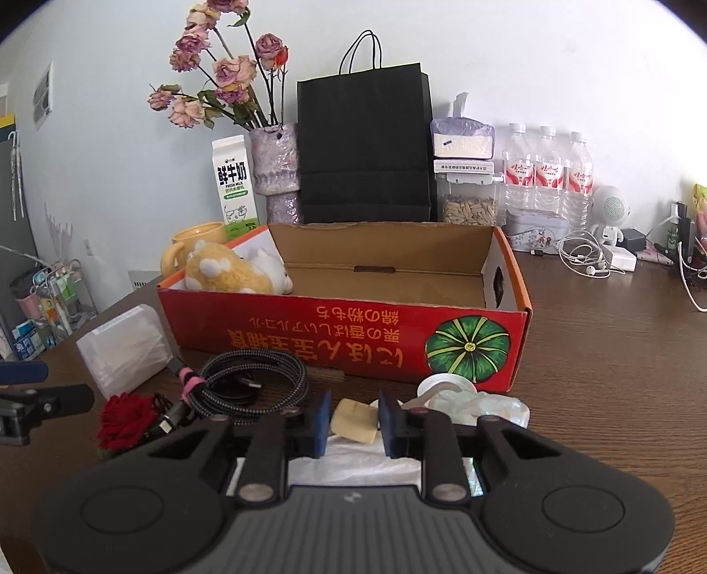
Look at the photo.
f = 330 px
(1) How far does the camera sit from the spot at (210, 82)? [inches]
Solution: 25.7 in.
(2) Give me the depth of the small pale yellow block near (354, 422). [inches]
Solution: 5.3 in.
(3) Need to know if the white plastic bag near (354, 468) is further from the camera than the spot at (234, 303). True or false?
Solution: False.
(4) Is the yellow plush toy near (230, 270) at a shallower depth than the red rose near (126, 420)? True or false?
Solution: False.
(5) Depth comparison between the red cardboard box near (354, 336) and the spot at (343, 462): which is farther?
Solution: The red cardboard box near (354, 336).
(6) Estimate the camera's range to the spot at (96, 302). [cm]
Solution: 141.7 cm.
